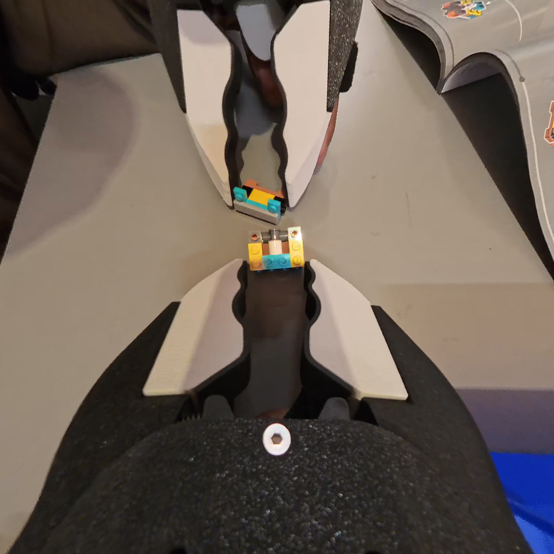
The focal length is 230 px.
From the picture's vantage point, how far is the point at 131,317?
0.507 feet

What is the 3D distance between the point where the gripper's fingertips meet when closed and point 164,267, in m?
0.079

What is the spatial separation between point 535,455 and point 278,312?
15.1 centimetres

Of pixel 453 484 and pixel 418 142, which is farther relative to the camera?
pixel 418 142

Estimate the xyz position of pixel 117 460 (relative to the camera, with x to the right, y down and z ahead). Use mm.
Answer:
(-34, 39, 49)

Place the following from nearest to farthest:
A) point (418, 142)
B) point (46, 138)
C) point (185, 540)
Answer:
1. point (185, 540)
2. point (418, 142)
3. point (46, 138)

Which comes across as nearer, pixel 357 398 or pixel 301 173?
pixel 357 398

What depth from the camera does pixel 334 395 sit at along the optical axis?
6.8 centimetres

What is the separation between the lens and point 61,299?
16.1 cm

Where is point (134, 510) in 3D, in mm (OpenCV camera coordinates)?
(-25, 40, 40)

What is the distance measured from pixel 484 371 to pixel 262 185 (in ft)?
0.599

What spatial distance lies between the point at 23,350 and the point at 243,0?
242 mm

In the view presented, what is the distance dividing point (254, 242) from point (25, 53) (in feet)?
0.944

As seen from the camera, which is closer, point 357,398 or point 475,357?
point 357,398

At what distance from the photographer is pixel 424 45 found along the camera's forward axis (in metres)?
0.195

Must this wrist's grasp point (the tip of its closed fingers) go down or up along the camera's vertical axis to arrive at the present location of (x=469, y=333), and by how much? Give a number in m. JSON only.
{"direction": "down", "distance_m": 0.042}

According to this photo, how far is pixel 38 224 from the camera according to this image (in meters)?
0.177

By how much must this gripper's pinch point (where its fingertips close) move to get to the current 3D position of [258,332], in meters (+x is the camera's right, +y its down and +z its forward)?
(-0.011, 0.043, 0.002)

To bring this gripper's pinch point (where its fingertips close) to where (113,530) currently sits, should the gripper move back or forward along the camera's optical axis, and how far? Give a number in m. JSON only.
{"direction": "back", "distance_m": 0.106}

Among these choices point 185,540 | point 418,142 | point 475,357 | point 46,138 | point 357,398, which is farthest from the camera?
point 46,138

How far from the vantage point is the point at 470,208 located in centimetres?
15.7

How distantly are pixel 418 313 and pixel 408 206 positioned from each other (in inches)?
2.89

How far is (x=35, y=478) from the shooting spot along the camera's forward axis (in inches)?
5.26

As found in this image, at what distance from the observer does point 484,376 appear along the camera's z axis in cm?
13.2

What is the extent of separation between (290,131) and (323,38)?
1.56 inches

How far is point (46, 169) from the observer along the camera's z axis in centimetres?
18.9

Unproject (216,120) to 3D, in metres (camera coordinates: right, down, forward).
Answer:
(-0.034, -0.088, 0.131)
